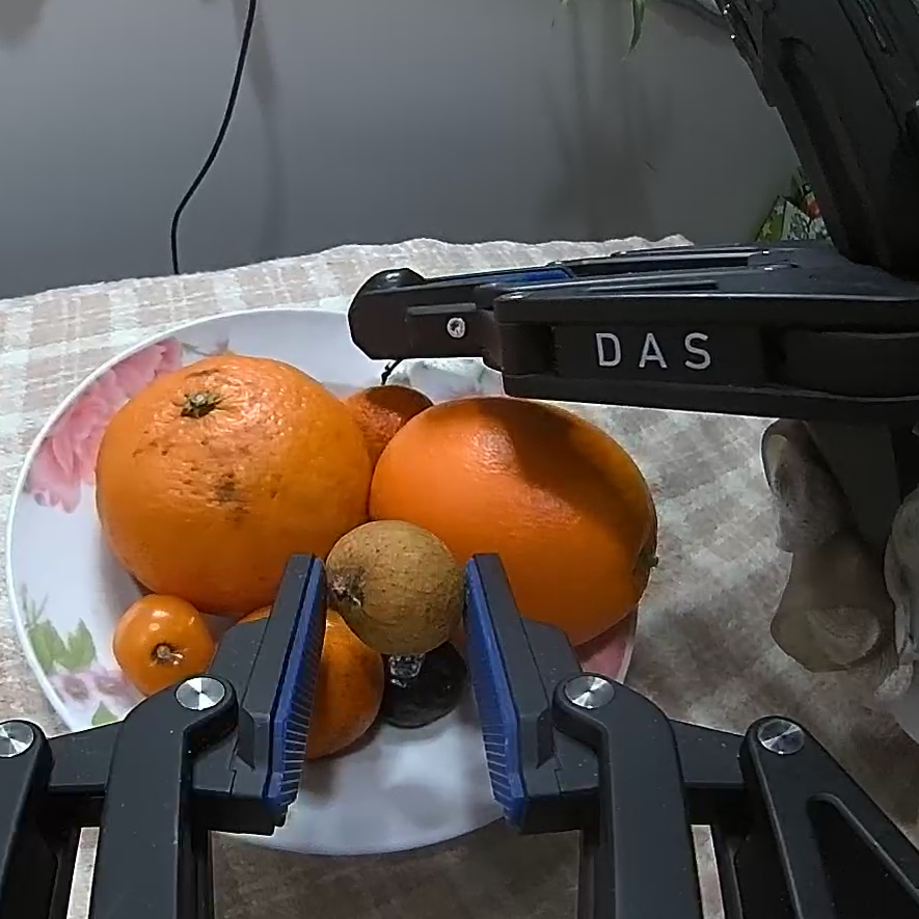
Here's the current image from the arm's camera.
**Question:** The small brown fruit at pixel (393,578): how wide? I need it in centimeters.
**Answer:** The small brown fruit at pixel (393,578): about 2.3 centimeters.

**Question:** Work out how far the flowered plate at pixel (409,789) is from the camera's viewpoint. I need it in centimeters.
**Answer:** 12.8 centimeters.

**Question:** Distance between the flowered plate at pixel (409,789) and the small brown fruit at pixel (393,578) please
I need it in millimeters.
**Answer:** 58 millimeters or so.

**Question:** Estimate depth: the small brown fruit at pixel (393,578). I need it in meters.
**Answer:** Looks like 0.113 meters.

